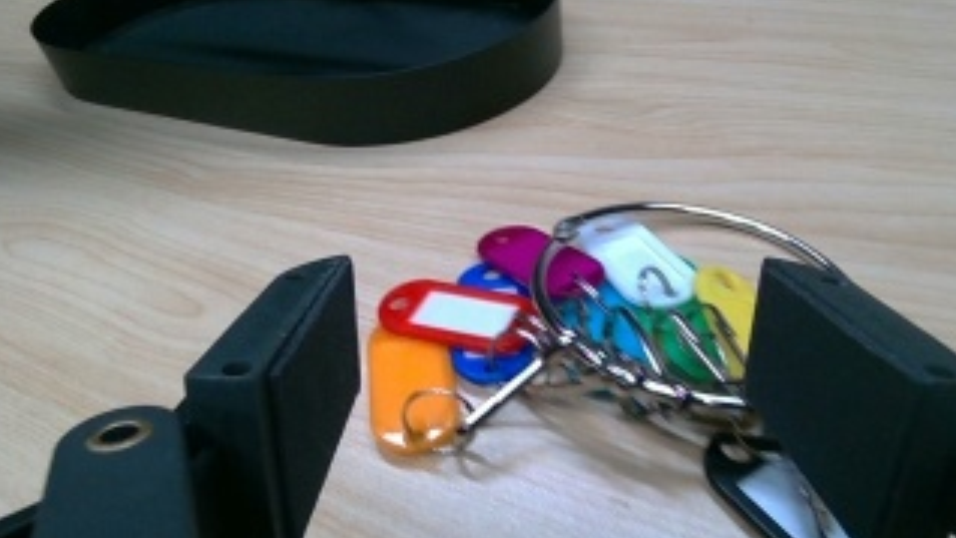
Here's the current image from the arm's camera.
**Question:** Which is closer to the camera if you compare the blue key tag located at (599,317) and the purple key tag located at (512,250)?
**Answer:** The blue key tag.

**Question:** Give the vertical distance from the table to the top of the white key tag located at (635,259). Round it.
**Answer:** 2 centimeters.

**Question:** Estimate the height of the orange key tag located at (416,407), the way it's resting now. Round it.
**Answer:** 2 centimeters.

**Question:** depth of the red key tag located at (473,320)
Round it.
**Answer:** 17 centimeters.

